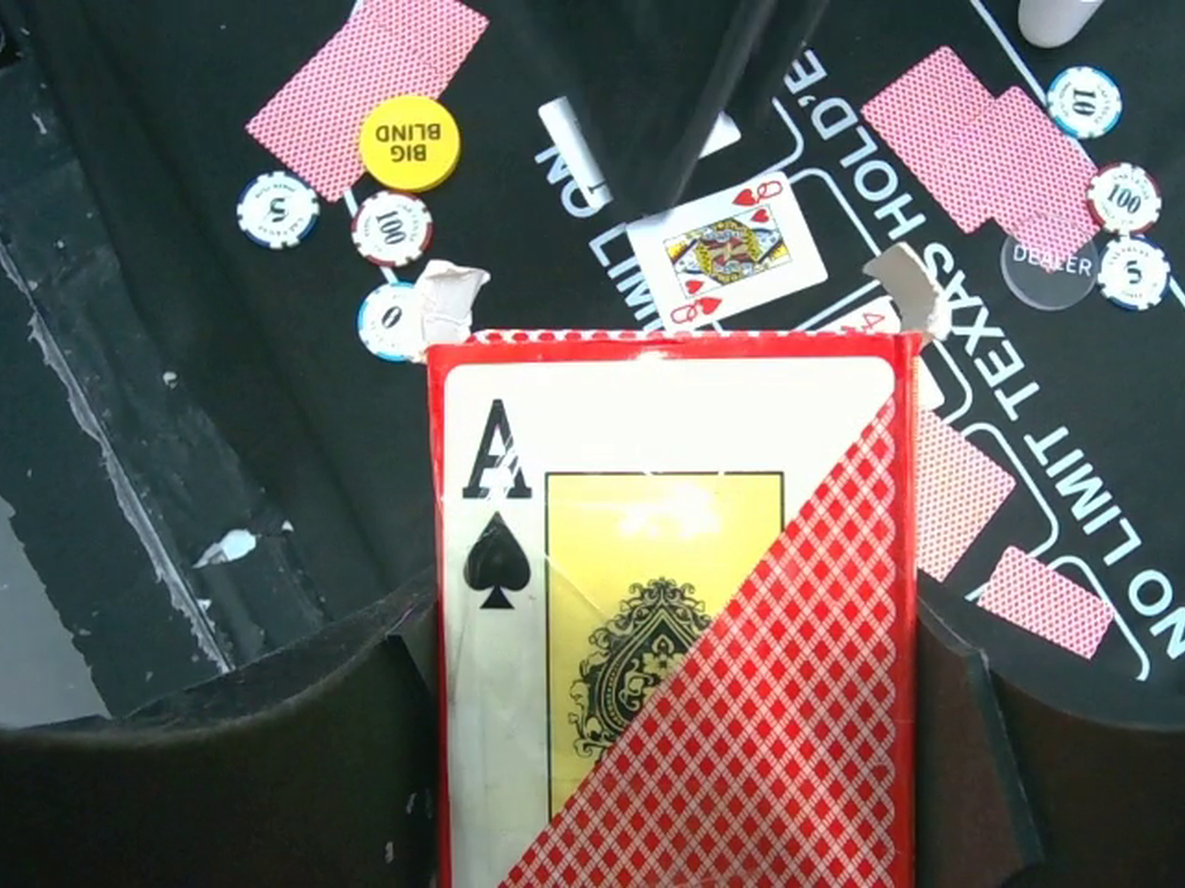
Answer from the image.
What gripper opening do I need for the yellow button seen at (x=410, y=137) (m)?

0.050 m

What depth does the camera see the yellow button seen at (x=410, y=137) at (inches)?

16.0 in

